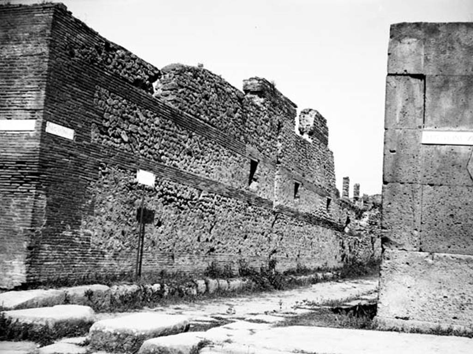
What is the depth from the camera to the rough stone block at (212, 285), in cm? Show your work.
Edge pixels: (211, 278), (211, 293)
Physical span across the view ≈ 29.4 cm
Span in pixels = 293 − 278 = 15 px
Focal length ≈ 550 px
Depth = focal length × physical span / span in pixels = 550 × 29.4 / 15 = 1078.0 cm
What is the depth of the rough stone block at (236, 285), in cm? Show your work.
Edge pixels: (228, 283), (243, 283)
Physical span across the view ≈ 32.8 cm
Span in pixels = 243 − 228 = 15 px
Depth = focal length × physical span / span in pixels = 550 × 32.8 / 15 = 1202.7 cm
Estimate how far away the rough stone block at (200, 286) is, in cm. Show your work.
Edge pixels: (201, 279), (201, 293)
Physical span across the view ≈ 27.2 cm
Span in pixels = 293 − 279 = 14 px
Depth = focal length × physical span / span in pixels = 550 × 27.2 / 14 = 1068.6 cm
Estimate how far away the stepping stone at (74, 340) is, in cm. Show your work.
Edge pixels: (56, 342), (87, 340)
Physical span across the view ≈ 29.3 cm
Span in pixels = √((87 − 56)² + (342 − 340)²) = 31 px
Depth = focal length × physical span / span in pixels = 550 × 29.3 / 31 = 519.8 cm
